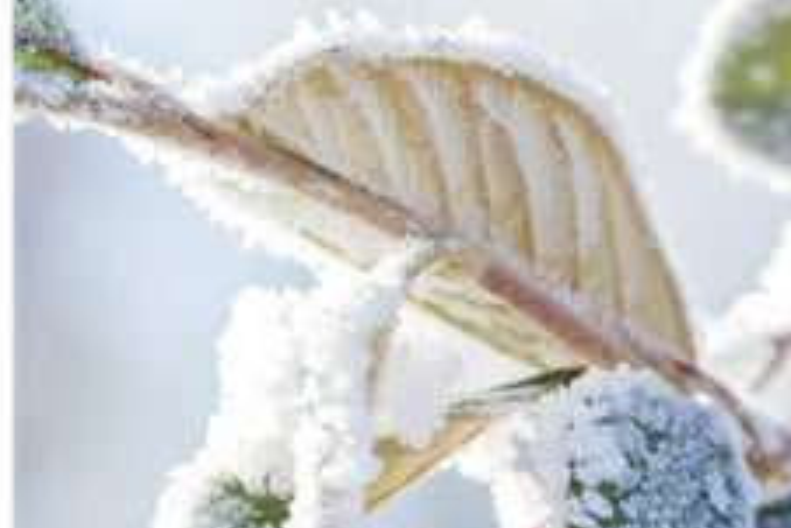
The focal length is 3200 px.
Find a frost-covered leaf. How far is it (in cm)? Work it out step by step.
Pixel: (446, 180)
Endpoints: (201, 82), (677, 291)
Span in the image = sqrt((677 - 201)^2 + (291 - 82)^2) = 520 px
Physical span ≈ 5.3 cm
Depth = focal length * physical span / span in the image = 3200 * 5.3 / 520 = 32.6 cm
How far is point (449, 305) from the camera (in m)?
0.335
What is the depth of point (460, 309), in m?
0.336
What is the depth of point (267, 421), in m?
0.302
